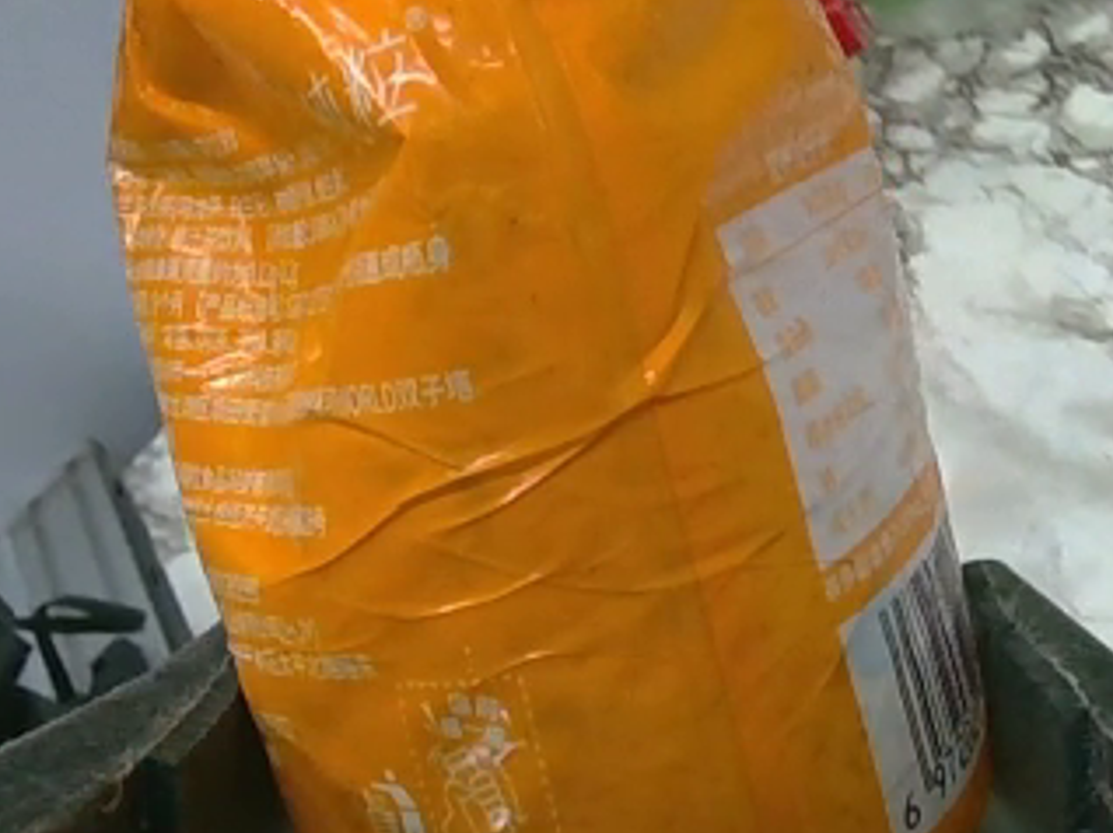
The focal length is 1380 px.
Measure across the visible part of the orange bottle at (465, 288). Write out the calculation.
Actual size ≈ 5.6 cm
Edge pixels: (149, 351), (884, 205)
Apparent size = √((884 − 149)² + (351 − 205)²) = 749 px
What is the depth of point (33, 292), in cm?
71.3
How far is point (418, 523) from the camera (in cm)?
9.1
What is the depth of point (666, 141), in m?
0.091
